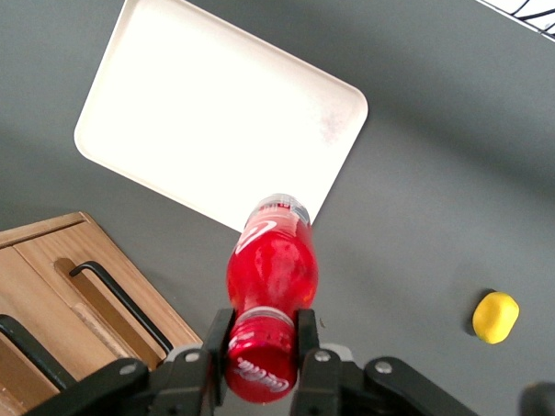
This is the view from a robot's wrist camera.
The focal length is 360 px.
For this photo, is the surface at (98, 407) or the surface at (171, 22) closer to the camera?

surface at (98, 407)

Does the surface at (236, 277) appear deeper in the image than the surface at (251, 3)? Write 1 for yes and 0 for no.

0

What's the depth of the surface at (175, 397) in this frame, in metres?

0.084

